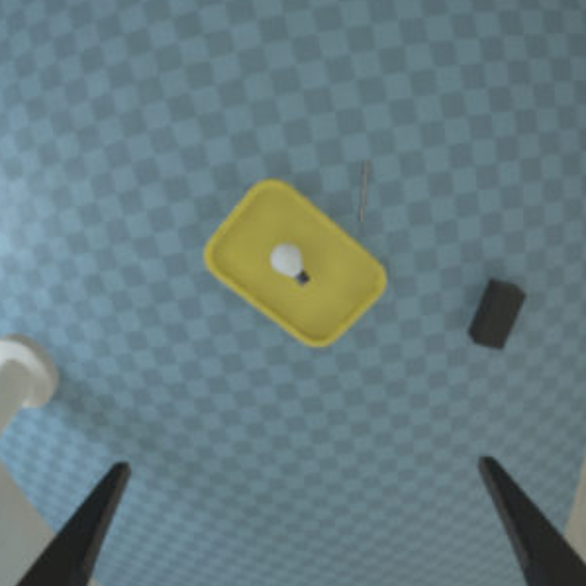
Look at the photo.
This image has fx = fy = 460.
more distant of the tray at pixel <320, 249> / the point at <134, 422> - The point at <134, 422>.
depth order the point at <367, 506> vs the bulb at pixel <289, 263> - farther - The point at <367, 506>.
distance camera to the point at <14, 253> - 40.7 centimeters.
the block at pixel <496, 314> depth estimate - 39.7 centimeters.
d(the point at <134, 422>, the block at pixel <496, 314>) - 39.7 centimeters.
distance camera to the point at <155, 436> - 49.2 centimeters.
